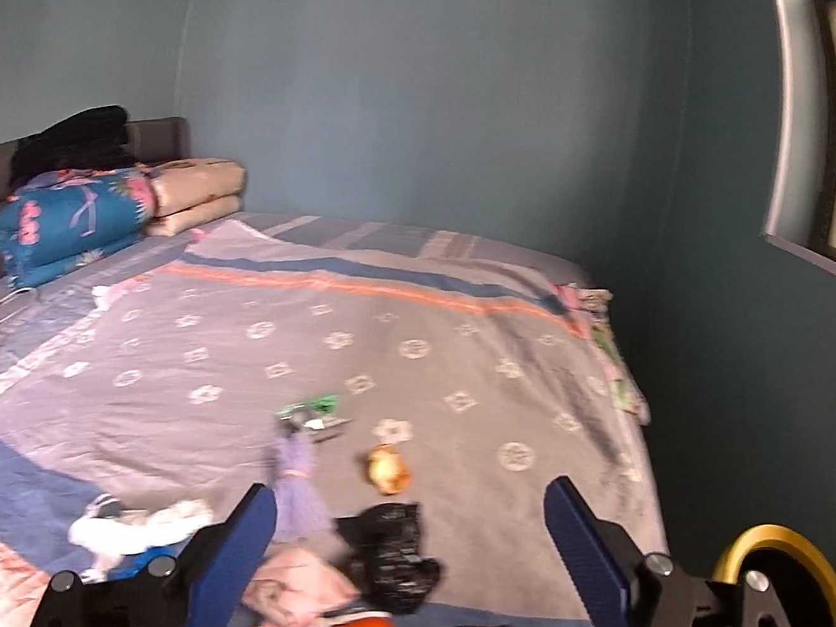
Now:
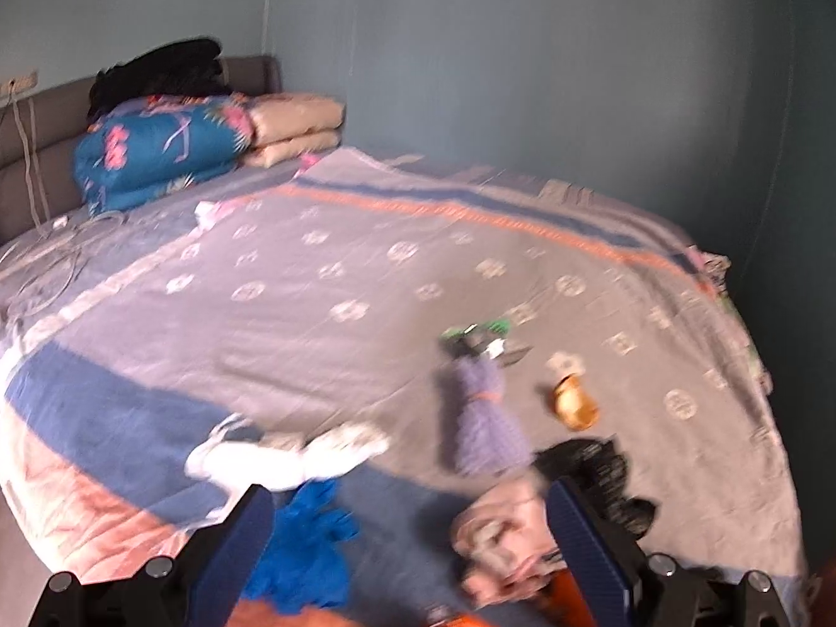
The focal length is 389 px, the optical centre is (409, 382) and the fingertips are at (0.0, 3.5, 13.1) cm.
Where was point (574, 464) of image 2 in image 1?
[373, 529]
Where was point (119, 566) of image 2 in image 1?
[26, 613]
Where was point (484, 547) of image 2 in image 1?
[266, 604]
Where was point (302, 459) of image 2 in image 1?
[144, 531]
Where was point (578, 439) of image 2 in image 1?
[387, 504]
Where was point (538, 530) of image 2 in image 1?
[319, 591]
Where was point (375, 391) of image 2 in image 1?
[213, 470]
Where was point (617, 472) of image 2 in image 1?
[407, 537]
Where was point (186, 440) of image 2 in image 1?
[70, 514]
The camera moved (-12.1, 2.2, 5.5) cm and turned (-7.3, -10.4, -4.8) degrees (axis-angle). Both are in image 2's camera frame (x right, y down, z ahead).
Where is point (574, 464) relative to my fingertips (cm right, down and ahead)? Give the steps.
In image 1: (373, 529)
Lens distortion: too large to triangulate
Estimated depth ~ 30.6 cm
Right of the camera ~ 14.2 cm
Down from the camera ~ 6.9 cm
Offset = (right, down, depth) - fingertips = (14.2, 6.9, 30.6) - (0.0, 3.5, 13.1) = (14.2, 3.4, 17.5) cm
Between the fingers? no
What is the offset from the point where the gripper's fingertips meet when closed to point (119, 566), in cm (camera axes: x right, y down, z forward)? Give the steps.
In image 1: (26, 613)
Lens distortion: too large to triangulate
Estimated depth ~ 20.4 cm
Right of the camera ~ -21.6 cm
Down from the camera ~ 13.7 cm
Offset = (right, down, depth) - fingertips = (-21.6, 13.7, 20.4) - (0.0, 3.5, 13.1) = (-21.6, 10.2, 7.3) cm
Between the fingers? no
